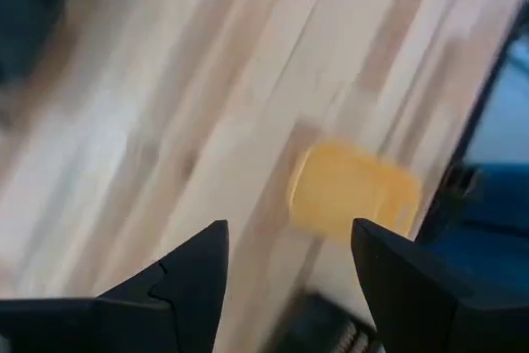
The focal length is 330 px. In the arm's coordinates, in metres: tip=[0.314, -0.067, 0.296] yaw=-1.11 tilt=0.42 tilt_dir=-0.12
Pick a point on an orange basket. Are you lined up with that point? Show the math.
Orange basket: pixel (353, 190)
Going straight down, the gripper lands at: (210, 193)
Gap right in the image ≈ 0.192 m
Gap up in the image ≈ 0.002 m
Image right, in the arm's axes = (cos(yaw), sin(yaw)) = (cos(-1.11), sin(-1.11)) = (0.445, -0.896)
Image up, in the arm's axes = (-sin(yaw), cos(yaw)) = (0.896, 0.445)
Move = gap right × image right + gap up × image up = 0.192 × (0.445, -0.896) + 0.002 × (0.896, 0.445) = (0.087, -0.171) m
Target = tip + move = (0.314, -0.067) + (0.087, -0.171) = (0.401, -0.238) m
Length of the move = √(0.087² + (-0.171)²) = 0.192 m
Lined up (within 0.02 m)? 0.192 ≥ 0.02, so no
